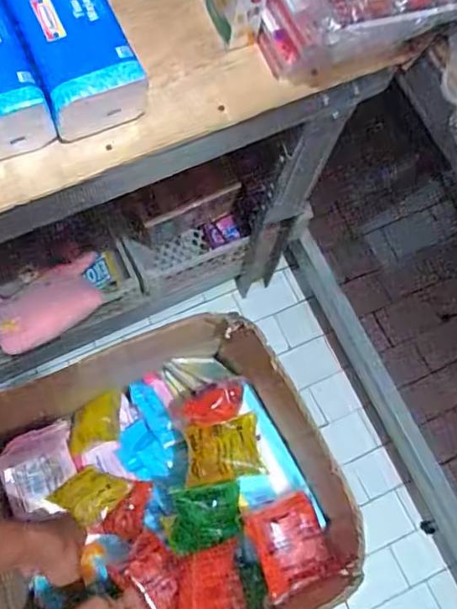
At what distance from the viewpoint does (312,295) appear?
55.89 inches

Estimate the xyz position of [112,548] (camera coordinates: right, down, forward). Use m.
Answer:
(-0.146, 0.304, 0.667)

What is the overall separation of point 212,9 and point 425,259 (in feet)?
3.237

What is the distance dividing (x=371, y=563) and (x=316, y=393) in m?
0.392

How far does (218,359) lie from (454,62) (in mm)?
452

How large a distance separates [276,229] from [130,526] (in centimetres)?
68.8

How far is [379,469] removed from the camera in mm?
1320

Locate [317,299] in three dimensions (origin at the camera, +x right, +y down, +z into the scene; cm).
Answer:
(21.9, -1.1, 141.9)

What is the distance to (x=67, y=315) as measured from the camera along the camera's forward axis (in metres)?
0.928

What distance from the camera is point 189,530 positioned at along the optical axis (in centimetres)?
59.0

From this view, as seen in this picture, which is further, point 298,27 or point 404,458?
point 404,458

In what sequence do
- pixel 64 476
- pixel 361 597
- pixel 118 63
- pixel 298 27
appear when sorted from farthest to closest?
pixel 361 597 → pixel 64 476 → pixel 298 27 → pixel 118 63

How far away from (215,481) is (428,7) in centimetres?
53.0

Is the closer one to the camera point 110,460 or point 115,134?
point 115,134

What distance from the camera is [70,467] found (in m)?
0.702

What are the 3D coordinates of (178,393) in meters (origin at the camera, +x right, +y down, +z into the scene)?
(-0.069, 0.119, 0.724)

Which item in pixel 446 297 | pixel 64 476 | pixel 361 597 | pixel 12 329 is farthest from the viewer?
pixel 446 297

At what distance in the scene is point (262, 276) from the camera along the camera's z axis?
1418mm

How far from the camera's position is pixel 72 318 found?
93.3 cm

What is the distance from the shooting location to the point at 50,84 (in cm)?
52.8

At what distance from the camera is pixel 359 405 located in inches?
53.90

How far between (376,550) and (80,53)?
1187mm

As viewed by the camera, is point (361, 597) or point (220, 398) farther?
point (361, 597)
